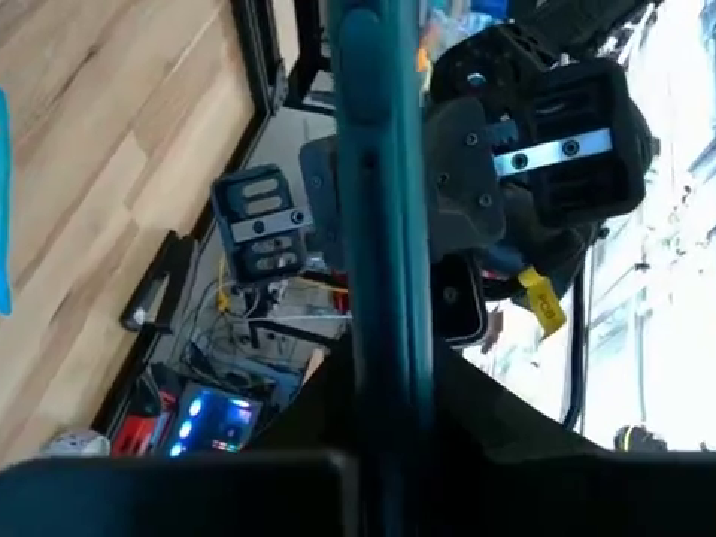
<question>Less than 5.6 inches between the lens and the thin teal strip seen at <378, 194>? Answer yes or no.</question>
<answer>yes</answer>
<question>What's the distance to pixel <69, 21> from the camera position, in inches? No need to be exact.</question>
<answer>13</answer>
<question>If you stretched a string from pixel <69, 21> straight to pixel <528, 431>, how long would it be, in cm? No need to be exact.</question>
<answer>41</answer>
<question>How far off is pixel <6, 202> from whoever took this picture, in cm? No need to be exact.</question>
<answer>28</answer>
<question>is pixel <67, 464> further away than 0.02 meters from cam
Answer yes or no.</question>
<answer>yes</answer>
